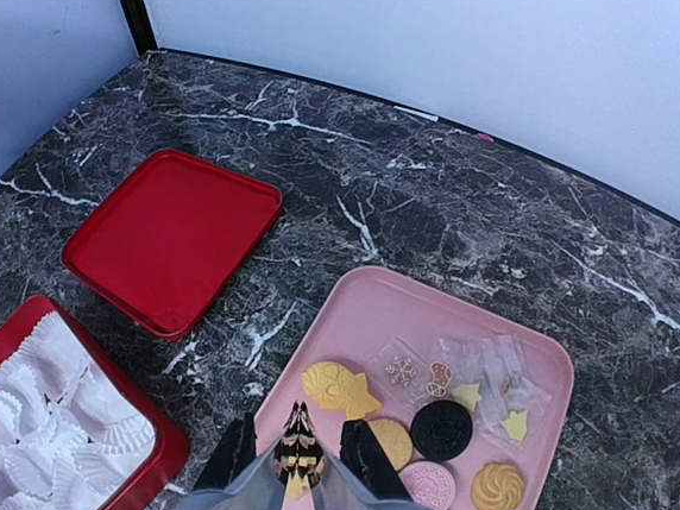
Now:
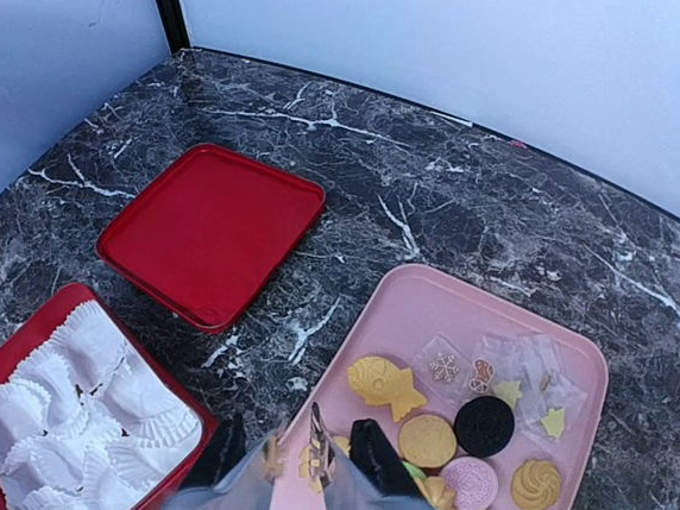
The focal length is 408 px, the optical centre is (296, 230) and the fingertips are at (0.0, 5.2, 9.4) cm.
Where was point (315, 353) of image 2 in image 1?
[271, 358]
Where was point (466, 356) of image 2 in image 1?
[424, 359]
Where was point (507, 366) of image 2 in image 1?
[466, 369]
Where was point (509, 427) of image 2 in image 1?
[467, 431]
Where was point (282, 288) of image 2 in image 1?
[239, 293]
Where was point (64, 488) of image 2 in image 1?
[36, 493]
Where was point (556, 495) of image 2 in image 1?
[518, 498]
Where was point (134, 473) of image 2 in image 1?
[100, 479]
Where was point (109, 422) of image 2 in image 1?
[75, 430]
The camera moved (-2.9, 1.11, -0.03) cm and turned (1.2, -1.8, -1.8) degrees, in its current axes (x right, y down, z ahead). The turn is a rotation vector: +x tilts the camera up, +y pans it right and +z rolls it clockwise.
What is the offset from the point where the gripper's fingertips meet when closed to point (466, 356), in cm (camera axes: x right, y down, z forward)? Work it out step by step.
Match in image 1: (424, 359)
Lens distortion: too large to triangulate
Estimated depth ≈ 29.5 cm
Right of the camera ≈ 13.5 cm
Down from the camera ≈ 10.0 cm
Offset = (right, down, depth) - fingertips = (13.5, 10.0, 29.5) - (0.0, 5.2, 9.4) = (13.5, 4.8, 20.1) cm
Between the fingers? no
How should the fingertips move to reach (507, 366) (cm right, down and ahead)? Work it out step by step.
Match in image 1: (466, 369)
Lens distortion: too large to triangulate
Estimated depth ≈ 27.6 cm
Right of the camera ≈ 16.3 cm
Down from the camera ≈ 10.6 cm
Offset = (right, down, depth) - fingertips = (16.3, 10.6, 27.6) - (0.0, 5.2, 9.4) = (16.3, 5.4, 18.2) cm
Between the fingers? no
